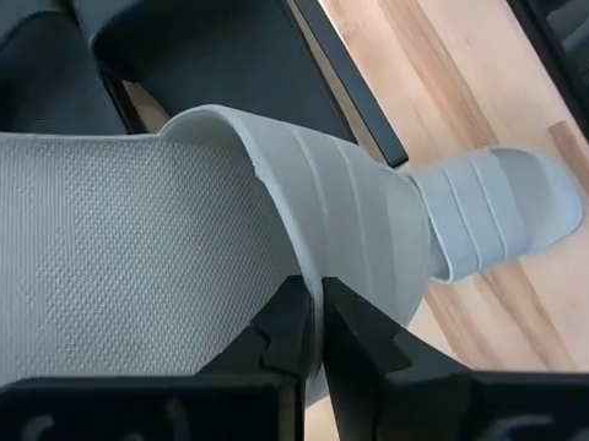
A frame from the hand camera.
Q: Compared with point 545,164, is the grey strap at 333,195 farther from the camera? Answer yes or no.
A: No.
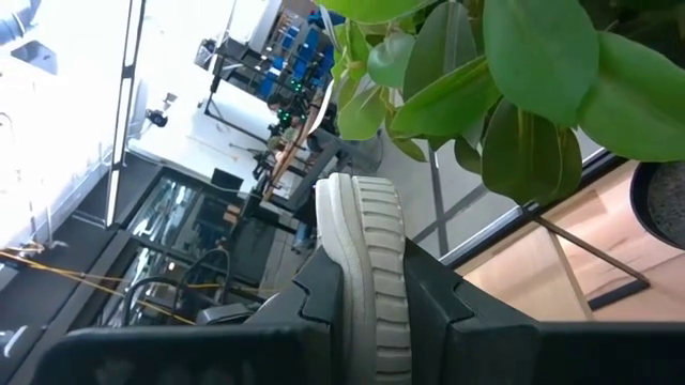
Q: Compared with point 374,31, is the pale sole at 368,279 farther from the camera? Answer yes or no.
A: No.
